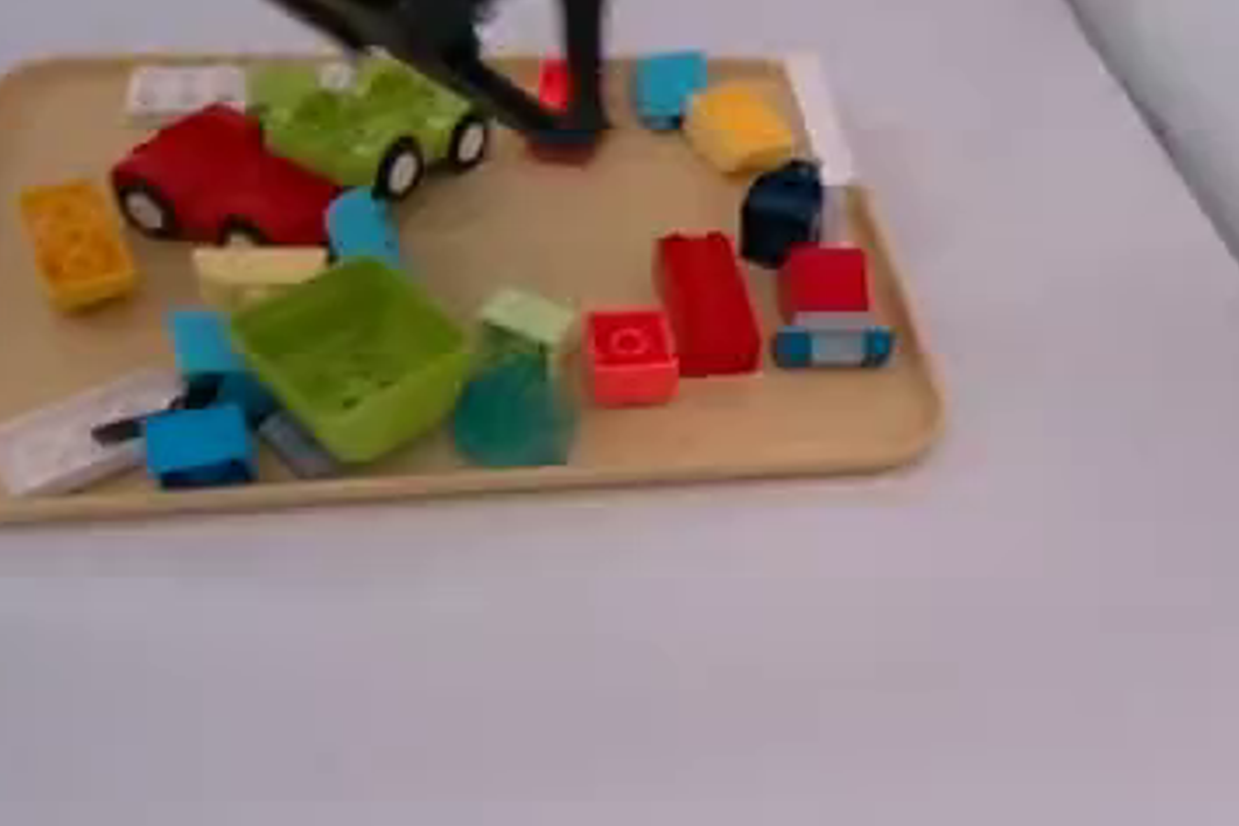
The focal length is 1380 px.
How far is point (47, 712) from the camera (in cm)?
41.9
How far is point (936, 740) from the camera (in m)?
0.458
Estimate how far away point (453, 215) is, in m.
0.592
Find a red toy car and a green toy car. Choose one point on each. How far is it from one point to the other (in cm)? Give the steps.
Red toy car: at (197, 183), depth ≈ 54.2 cm
Green toy car: at (379, 124), depth ≈ 56.6 cm
Gap in the image plane ≈ 7.2 cm
Depth gap = 56.6 - 54.2 = 2.4 cm
Total distance = √(gap in the image plane² + depth gap²) = √(7.2² + 2.4²) = 7.6 cm
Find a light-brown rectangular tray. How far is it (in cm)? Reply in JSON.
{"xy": [547, 229], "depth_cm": 59.6}
